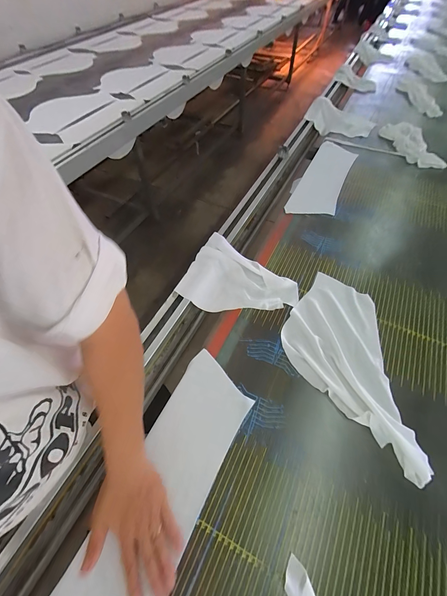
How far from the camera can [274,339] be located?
0.58 meters

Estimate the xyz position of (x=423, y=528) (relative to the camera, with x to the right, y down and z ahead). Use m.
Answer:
(0.308, 0.355, 0.397)

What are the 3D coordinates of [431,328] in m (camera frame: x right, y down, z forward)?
(0.485, 0.070, 0.599)

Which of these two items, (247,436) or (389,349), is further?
(389,349)

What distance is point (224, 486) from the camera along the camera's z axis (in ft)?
1.41

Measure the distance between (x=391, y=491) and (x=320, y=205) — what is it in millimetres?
1258

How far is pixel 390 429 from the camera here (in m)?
0.46

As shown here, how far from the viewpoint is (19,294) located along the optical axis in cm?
21.2

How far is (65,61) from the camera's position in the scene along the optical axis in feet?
6.28

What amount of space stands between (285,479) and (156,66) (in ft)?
8.05

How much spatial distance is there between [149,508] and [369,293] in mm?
625

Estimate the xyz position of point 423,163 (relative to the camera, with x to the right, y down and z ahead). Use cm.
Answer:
(84.4, -56.5, 108.2)

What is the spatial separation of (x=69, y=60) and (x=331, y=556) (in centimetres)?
294.0

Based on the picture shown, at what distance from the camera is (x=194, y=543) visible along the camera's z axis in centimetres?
38.8

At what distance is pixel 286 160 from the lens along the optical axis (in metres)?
0.99

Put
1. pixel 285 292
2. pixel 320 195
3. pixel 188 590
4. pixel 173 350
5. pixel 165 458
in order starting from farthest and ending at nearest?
1. pixel 320 195
2. pixel 285 292
3. pixel 173 350
4. pixel 165 458
5. pixel 188 590

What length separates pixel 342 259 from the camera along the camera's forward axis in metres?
0.74

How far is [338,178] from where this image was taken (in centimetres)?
122.1

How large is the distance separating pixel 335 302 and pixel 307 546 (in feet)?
1.53

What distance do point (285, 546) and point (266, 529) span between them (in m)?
0.03

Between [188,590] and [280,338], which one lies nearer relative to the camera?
[188,590]

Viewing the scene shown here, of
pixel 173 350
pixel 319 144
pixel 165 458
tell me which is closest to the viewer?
pixel 165 458

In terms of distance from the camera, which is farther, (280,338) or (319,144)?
(319,144)
